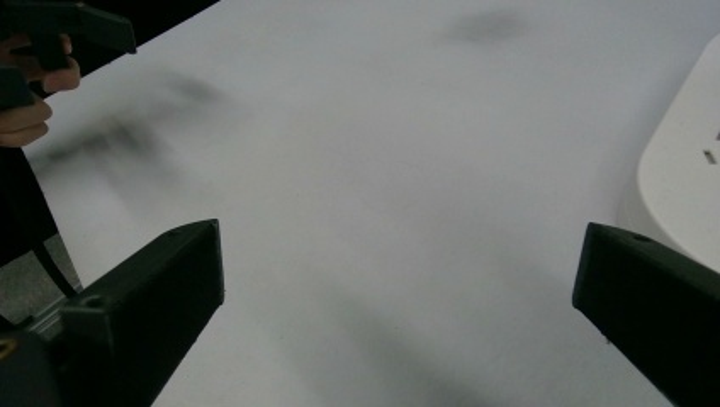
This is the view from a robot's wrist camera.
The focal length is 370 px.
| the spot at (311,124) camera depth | 11.0 inches. |
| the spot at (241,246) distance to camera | 8.7 inches. |
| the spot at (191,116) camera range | 13.4 inches. |
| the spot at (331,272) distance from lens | 7.5 inches. |
